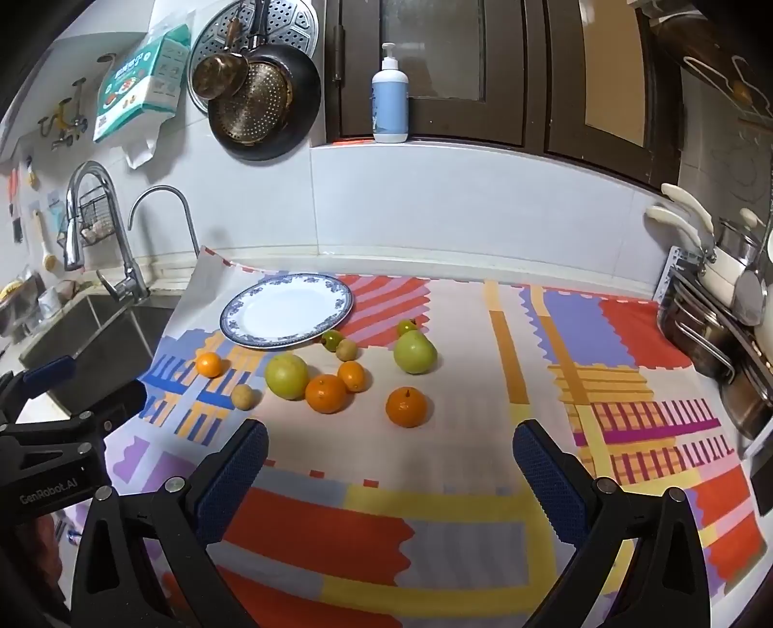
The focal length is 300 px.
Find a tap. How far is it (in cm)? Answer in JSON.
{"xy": [157, 188], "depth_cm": 34.9}
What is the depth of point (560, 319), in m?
0.445
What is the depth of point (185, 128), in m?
0.391
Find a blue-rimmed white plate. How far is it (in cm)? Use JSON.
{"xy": [285, 310], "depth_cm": 45.7}
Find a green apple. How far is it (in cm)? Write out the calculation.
Pixel: (414, 351)
Edges: (398, 338), (430, 368)
Apparent span = sqrt((430 - 398)**2 + (368 - 338)**2) = 44 px
Physical span ~ 4.9 cm
Depth = focal length * physical span / apparent span = 300 * 4.9 / 44 = 33.4 cm
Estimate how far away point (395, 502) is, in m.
0.222
